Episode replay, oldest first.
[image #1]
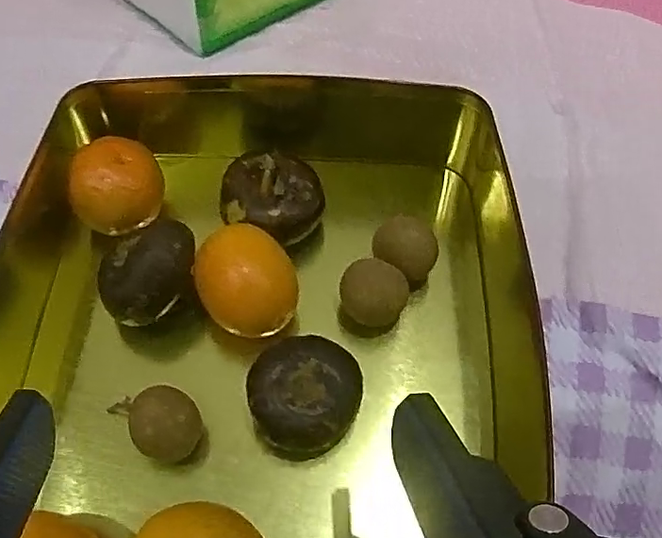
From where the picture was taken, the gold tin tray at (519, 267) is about 0.182 m away.
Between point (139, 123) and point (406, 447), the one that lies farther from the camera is point (139, 123).
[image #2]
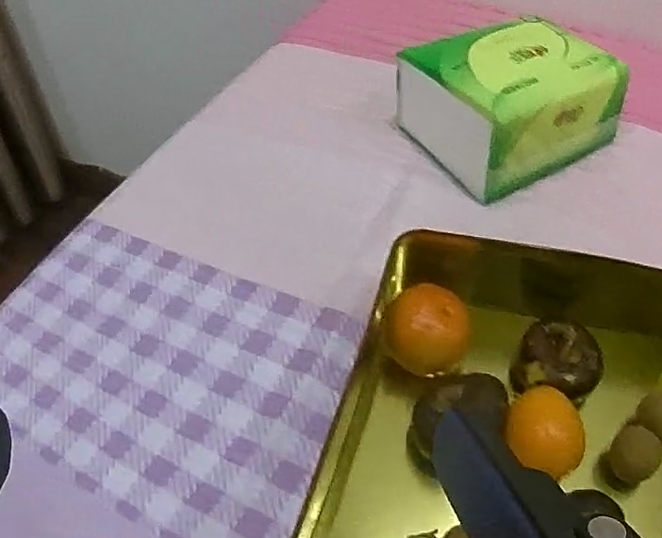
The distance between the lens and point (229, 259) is 0.325 m.
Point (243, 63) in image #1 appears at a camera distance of 0.300 m.
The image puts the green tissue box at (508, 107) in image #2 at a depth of 0.307 m.
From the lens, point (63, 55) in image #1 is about 0.306 m away.
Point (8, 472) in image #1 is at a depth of 0.082 m.
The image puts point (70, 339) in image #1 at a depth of 0.207 m.
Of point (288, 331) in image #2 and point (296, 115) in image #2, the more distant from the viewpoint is point (296, 115) in image #2.
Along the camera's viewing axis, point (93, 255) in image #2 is 0.331 m out.
